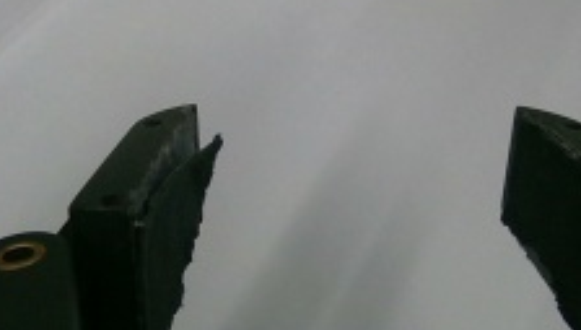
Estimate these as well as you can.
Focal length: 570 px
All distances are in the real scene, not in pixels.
Report the point-to-point distance between point (346, 146) and point (198, 63).
Answer: 6.6 cm
How distant is point (361, 53) from point (76, 24)?
Answer: 11.5 cm
Estimate the distance between the camera and point (198, 63).
Answer: 21.9 cm
In the actual world, point (361, 84) is how far from point (504, 318)?
Answer: 9.7 cm
i need the depth for point (361, 53)
Answer: 22.5 cm
From where this photo was taken, how far away is point (504, 318)?
Answer: 18.3 cm
What's the depth to point (58, 248)?
Answer: 7.0 cm
